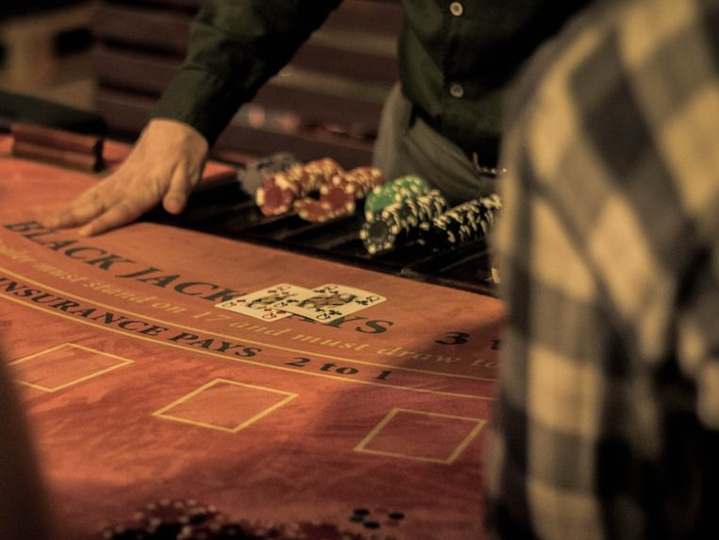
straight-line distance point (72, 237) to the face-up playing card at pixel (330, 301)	1.0 ft
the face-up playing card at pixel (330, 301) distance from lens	5.4 ft
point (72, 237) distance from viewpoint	6.0 ft
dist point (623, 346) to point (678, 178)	0.3 ft
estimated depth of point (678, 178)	3.3 ft
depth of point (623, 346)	3.3 ft
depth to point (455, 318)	5.3 ft
